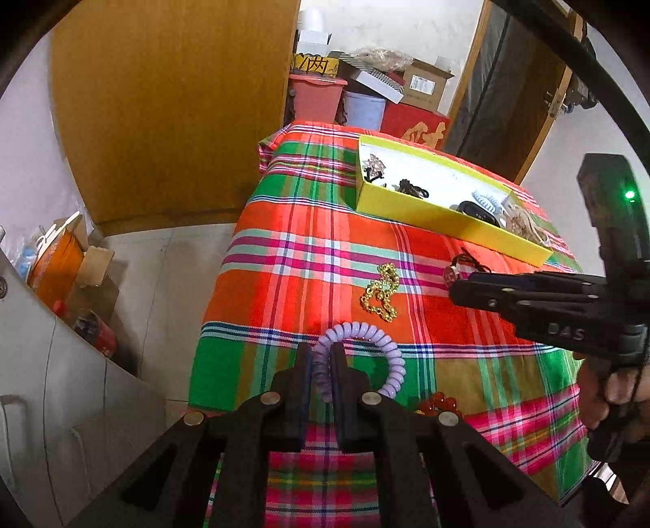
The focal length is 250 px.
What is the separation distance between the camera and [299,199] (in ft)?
0.751

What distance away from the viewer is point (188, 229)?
86.1cm

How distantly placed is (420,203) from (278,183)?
14.3cm

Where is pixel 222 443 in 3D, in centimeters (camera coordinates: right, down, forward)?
(-3.2, 5.2, 6.4)

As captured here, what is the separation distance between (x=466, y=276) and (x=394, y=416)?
185mm

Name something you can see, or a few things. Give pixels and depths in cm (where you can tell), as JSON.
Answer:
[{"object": "plaid-clothed table", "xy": [308, 227], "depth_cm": 20.6}, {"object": "lilac spiral plastic hair tie", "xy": [367, 352]}]

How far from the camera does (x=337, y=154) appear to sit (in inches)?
12.22

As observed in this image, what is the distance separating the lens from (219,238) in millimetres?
856

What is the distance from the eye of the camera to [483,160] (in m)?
1.615

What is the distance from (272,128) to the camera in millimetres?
624

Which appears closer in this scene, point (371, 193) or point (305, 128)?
point (371, 193)

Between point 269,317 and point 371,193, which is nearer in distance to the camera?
point 269,317

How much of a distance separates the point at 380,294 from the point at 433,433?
4.70 inches

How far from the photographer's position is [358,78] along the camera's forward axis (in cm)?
71.9

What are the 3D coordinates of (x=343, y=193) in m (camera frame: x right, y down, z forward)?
(0.023, -0.095, 0.251)

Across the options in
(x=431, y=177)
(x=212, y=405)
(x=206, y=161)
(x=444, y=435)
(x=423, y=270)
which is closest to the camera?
(x=444, y=435)

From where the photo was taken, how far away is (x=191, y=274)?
74.7 centimetres

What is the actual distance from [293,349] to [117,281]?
88.8 cm
